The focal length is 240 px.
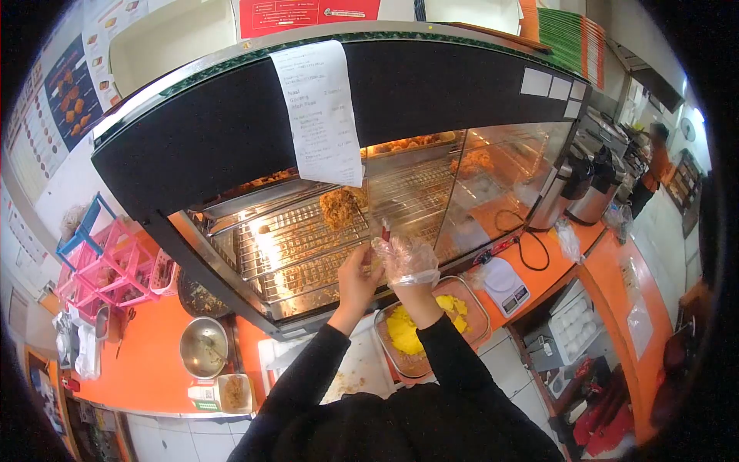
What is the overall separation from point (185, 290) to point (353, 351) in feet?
2.052

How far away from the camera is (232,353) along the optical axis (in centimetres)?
58.0

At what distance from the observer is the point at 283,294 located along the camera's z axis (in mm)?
571

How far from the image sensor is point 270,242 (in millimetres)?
663

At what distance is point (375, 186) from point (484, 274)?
1.513 feet

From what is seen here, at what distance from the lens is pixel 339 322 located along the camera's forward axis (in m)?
0.394

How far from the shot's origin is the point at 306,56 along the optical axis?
14.0cm

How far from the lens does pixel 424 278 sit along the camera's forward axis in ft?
1.142

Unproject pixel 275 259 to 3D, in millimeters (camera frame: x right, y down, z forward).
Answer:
(-223, 84, 636)

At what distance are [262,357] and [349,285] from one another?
1.323 feet

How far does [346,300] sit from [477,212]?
64.4 cm

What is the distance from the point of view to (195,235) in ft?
0.992

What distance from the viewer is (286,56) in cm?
13.7

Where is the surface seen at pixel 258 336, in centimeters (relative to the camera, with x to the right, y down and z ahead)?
(-31.4, 34.8, 67.1)

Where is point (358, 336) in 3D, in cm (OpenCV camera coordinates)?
(1.0, 29.3, 60.8)

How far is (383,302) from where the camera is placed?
2.116 ft

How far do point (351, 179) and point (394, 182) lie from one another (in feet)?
2.044
